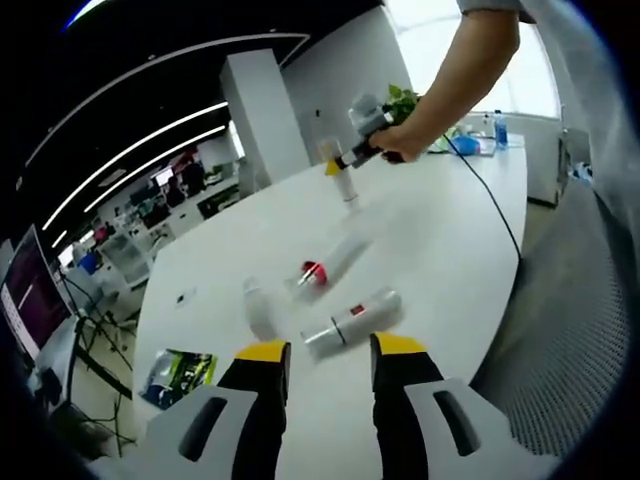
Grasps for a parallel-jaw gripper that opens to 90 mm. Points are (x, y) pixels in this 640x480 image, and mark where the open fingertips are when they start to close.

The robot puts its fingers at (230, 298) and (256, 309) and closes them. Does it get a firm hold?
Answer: No

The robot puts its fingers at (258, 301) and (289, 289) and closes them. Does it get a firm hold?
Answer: No

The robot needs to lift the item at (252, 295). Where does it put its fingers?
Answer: [[245, 313], [272, 300]]

